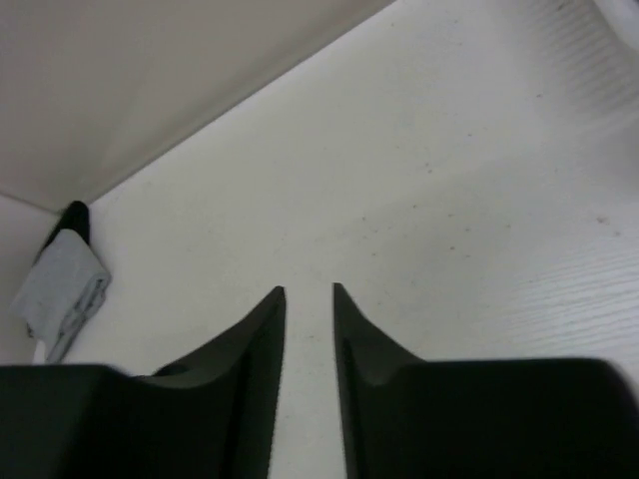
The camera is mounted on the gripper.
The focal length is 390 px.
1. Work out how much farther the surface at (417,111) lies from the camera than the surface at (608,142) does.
Around 4.2 inches deeper.
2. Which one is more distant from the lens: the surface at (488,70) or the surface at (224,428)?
It's the surface at (488,70).
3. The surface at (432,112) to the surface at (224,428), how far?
It comes to 14.7 inches.
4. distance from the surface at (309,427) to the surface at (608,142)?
That's roughly 12.9 inches.
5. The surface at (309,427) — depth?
It's roughly 13.5 inches from the lens.
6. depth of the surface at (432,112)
It's 14.9 inches away.
